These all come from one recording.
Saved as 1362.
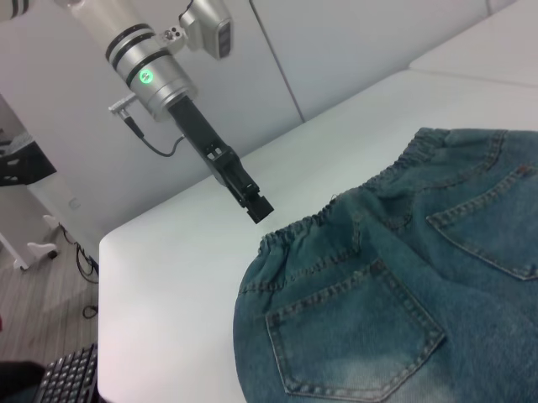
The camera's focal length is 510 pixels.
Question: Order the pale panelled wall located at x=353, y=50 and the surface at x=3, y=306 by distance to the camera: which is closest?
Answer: pale panelled wall located at x=353, y=50

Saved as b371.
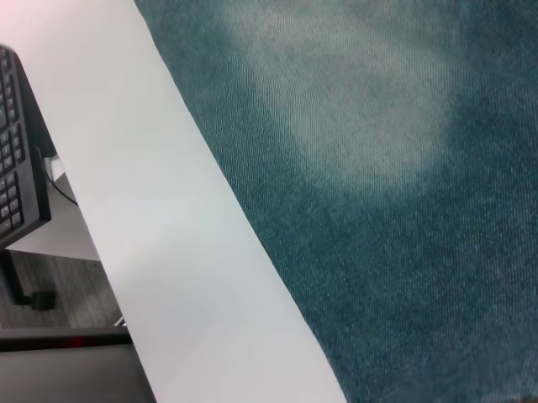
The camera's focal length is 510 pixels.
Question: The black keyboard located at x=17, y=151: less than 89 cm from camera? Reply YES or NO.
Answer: YES

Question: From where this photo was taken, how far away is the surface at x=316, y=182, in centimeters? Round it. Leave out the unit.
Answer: 24

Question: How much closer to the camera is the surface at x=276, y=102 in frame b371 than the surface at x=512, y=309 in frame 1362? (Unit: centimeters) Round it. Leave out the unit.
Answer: 7

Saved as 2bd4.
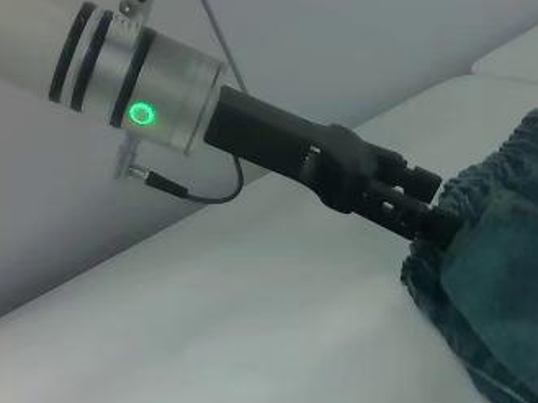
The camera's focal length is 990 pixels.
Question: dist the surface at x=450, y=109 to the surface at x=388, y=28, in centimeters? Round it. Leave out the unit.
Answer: 10

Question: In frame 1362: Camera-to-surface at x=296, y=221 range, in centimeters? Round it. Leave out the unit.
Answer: 55

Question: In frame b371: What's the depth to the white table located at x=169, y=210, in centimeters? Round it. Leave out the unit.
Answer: 28

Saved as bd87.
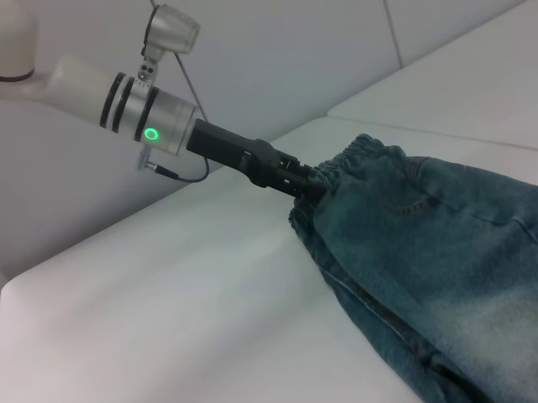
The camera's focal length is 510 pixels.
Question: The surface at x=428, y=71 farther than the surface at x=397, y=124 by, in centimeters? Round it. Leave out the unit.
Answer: 16

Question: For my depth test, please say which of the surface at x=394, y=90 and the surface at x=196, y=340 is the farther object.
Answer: surface at x=394, y=90

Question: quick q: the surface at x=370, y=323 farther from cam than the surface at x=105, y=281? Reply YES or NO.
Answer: NO

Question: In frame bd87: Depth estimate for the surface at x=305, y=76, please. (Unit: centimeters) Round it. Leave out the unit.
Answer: 88

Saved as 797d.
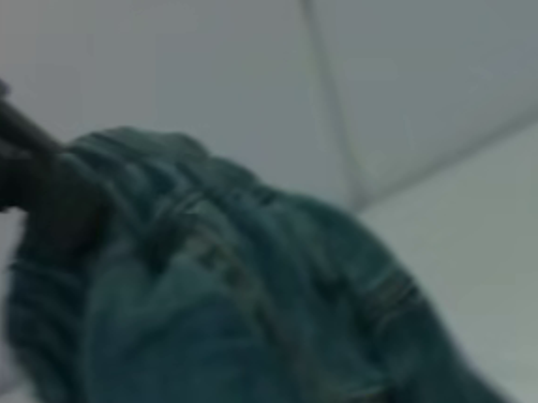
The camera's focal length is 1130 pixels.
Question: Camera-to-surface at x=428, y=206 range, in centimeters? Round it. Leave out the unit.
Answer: 91

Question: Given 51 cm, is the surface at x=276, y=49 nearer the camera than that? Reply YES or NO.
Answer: NO

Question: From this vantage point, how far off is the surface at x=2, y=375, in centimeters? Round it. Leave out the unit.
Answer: 80

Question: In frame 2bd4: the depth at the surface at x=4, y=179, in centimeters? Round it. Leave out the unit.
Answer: 83

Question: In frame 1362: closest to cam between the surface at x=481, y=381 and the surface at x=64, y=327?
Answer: surface at x=481, y=381

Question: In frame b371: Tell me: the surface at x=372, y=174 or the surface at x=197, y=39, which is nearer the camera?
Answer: surface at x=372, y=174

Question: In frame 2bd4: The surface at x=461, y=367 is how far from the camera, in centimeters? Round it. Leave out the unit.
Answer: 49

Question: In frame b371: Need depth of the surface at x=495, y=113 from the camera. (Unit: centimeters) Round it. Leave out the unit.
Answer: 20

